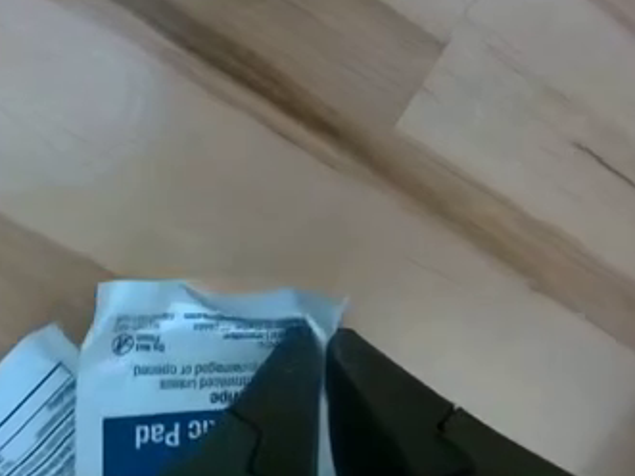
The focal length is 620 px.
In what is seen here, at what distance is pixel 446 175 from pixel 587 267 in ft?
0.105

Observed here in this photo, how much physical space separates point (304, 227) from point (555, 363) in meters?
0.055

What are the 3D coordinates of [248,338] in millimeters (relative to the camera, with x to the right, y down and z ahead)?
(-12, 17, 105)

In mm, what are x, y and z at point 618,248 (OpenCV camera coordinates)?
(53, 2, 113)

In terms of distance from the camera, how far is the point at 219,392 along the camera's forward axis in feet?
0.342

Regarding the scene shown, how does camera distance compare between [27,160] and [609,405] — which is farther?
[609,405]

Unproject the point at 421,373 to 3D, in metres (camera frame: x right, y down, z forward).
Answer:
(0.019, 0.025, 0.116)

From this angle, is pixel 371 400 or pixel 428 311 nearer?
pixel 371 400

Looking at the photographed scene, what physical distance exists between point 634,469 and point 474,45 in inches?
3.58

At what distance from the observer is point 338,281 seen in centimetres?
10.8

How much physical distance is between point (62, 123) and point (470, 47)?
6.4cm

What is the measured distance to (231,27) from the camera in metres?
0.093

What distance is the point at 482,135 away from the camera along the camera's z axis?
0.339 feet

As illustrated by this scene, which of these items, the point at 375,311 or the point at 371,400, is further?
the point at 375,311

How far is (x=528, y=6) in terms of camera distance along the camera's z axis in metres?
0.098

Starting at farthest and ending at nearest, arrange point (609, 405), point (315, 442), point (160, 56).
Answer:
point (609, 405)
point (160, 56)
point (315, 442)

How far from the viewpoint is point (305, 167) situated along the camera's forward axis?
3.99 inches

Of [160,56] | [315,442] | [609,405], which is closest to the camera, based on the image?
[315,442]

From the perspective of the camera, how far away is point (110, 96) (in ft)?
0.309

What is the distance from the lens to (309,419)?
0.236ft

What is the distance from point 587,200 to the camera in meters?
0.109

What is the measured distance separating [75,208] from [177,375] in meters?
0.032

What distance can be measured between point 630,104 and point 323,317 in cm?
6.1
